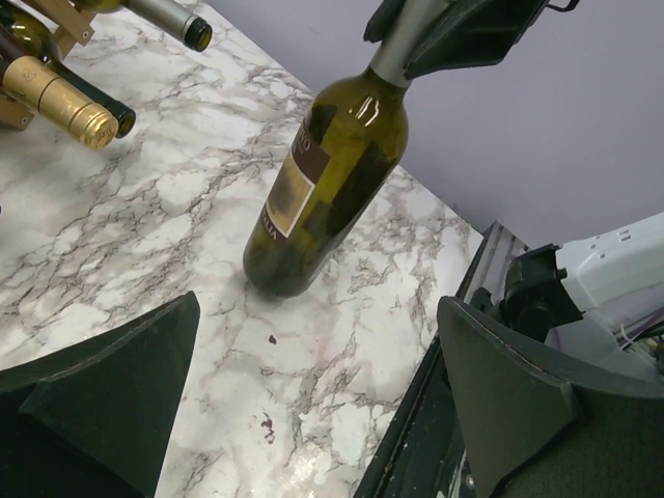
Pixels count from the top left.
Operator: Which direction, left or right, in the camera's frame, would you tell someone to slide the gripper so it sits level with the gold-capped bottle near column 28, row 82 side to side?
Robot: left
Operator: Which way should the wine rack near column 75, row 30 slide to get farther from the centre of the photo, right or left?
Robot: left
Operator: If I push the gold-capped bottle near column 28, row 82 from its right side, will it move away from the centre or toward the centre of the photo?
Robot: away from the centre
